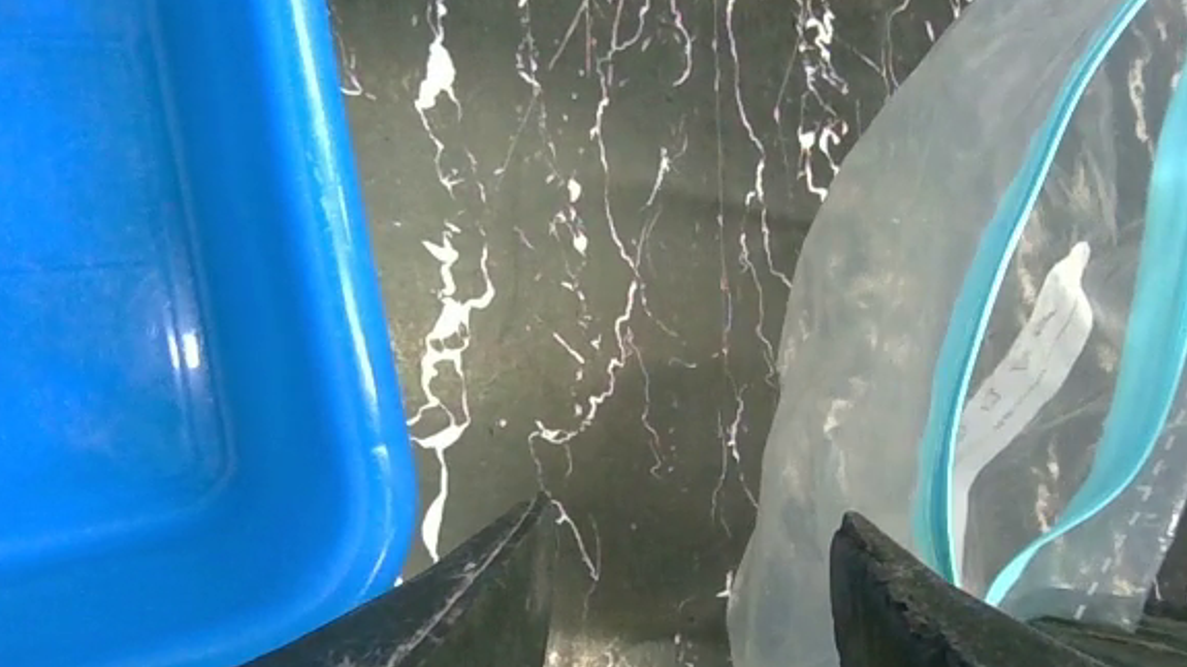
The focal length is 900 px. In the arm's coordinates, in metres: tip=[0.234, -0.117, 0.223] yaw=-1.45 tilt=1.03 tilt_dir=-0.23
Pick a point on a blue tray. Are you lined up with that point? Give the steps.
Blue tray: at (129, 461)
Where the gripper would land if lowered vertically: (421, 490)
Gap right in the image ≈ -0.094 m
Gap up in the image ≈ 0.010 m
Image right, in the arm's axes = (cos(yaw), sin(yaw)) = (cos(-1.45), sin(-1.45)) = (0.121, -0.993)
Image up, in the arm's axes = (-sin(yaw), cos(yaw)) = (0.993, 0.121)
Move = gap right × image right + gap up × image up = -0.094 × (0.121, -0.993) + 0.010 × (0.993, 0.121) = (-0.001, 0.095) m
Target = tip + move = (0.234, -0.117) + (-0.001, 0.095) = (0.233, -0.022) m
Distance to move = √((-0.001)² + 0.095²) = 0.095 m
Lined up (within 0.02 m)? 0.095 ≥ 0.02, so no
